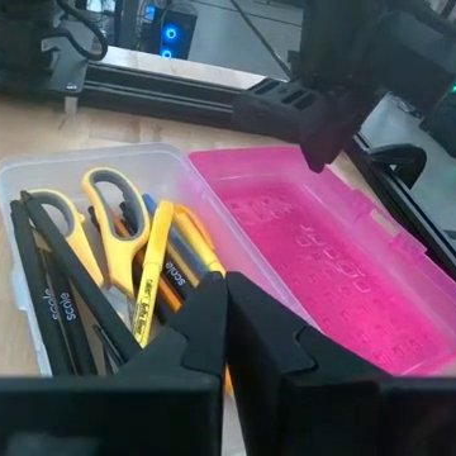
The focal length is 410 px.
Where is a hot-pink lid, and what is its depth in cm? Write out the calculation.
Pixel: (342, 271)
Opposite edges: (230, 148), (447, 365)
Size in pixels = √((447 − 230)² + (365 − 148)²) = 307 px
Real size ≈ 22.0 cm
Depth = focal length × real size / size in pixels = 410 × 22.0 / 307 = 29.4 cm
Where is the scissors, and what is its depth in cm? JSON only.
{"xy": [103, 228], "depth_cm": 25.3}
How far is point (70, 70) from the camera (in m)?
0.411
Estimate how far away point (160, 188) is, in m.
0.312
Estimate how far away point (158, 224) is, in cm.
26.2
